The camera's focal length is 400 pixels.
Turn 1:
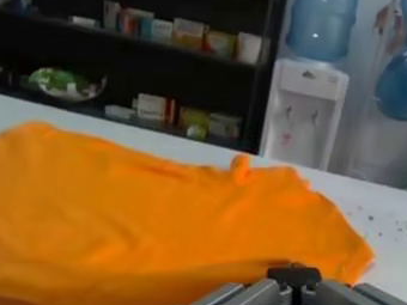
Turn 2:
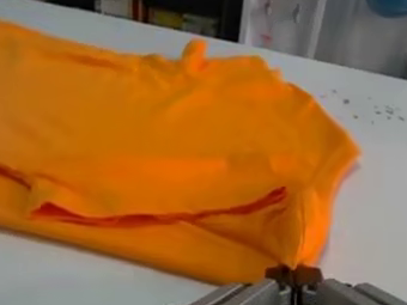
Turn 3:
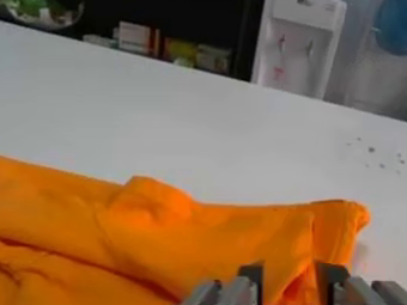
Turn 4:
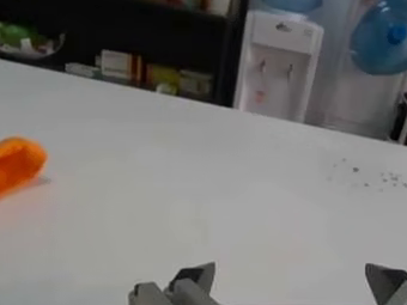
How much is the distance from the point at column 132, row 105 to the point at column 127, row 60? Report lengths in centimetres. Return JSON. {"result_cm": 135.5}
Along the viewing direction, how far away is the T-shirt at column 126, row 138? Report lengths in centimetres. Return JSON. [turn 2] {"result_cm": 34.1}
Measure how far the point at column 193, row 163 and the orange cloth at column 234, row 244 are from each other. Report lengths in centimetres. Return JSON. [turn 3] {"result_cm": 13.5}
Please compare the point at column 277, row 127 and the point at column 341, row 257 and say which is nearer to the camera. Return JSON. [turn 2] {"result": "point at column 341, row 257"}
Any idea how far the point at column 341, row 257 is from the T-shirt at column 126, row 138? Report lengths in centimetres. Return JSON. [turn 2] {"result_cm": 19.6}
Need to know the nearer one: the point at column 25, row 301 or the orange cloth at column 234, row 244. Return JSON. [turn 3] {"result": "point at column 25, row 301"}
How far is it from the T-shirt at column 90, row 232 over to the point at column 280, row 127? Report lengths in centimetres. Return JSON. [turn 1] {"result_cm": 127.0}
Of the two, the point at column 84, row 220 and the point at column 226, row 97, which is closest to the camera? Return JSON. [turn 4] {"result": "point at column 84, row 220"}
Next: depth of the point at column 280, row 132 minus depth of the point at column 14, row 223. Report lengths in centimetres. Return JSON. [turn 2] {"result_cm": 12.0}
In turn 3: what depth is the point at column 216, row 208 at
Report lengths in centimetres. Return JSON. {"result_cm": 32.4}
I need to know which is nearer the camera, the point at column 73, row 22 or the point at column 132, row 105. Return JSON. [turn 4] {"result": "point at column 132, row 105"}
